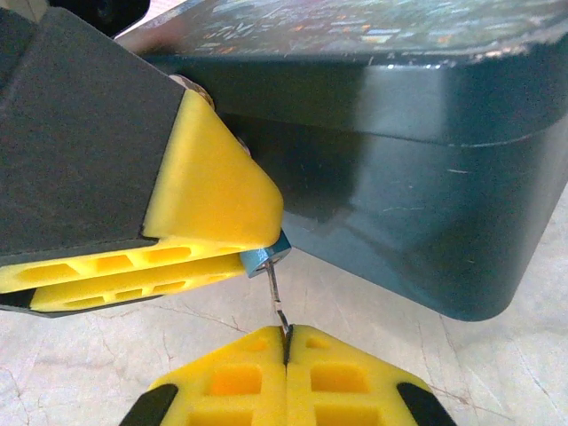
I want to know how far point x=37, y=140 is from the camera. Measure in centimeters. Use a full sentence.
Seen from the camera, point x=37, y=140 lies at a depth of 6.4 cm.

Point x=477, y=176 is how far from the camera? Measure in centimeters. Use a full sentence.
From the viewpoint of this photo, point x=477, y=176 is 6.7 cm away.

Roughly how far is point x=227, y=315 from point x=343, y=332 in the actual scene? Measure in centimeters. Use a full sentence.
The distance of point x=227, y=315 from point x=343, y=332 is about 5.9 cm.

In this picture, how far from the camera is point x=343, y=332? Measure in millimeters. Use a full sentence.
The z-distance from the camera to point x=343, y=332 is 144 mm.

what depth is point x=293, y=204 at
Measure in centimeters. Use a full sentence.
The range from the camera to point x=293, y=204 is 12.4 cm.

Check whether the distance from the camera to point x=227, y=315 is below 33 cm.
Yes

